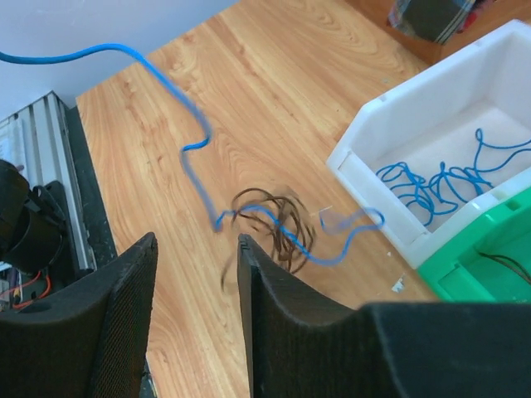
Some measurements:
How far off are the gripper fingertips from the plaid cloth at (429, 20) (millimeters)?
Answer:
334 millimeters.
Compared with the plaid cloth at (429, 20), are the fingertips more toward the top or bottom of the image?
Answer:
Bottom.
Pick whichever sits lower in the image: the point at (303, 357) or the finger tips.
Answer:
The point at (303, 357).
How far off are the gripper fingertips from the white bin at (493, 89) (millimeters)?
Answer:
335 millimeters.
